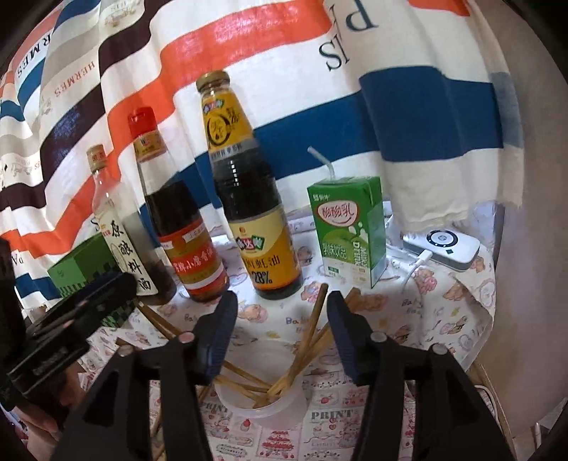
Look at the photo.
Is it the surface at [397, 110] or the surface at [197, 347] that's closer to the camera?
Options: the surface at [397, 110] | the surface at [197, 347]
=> the surface at [197, 347]
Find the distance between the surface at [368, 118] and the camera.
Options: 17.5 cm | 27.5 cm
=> 17.5 cm
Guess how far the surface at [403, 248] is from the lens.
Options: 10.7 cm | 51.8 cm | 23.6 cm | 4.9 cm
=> 23.6 cm
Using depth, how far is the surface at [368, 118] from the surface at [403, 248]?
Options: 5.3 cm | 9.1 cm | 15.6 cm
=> 15.6 cm
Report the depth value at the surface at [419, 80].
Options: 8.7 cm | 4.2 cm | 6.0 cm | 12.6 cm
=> 8.7 cm
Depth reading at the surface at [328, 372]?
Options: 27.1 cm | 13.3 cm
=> 27.1 cm
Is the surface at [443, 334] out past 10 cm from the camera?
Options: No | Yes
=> Yes
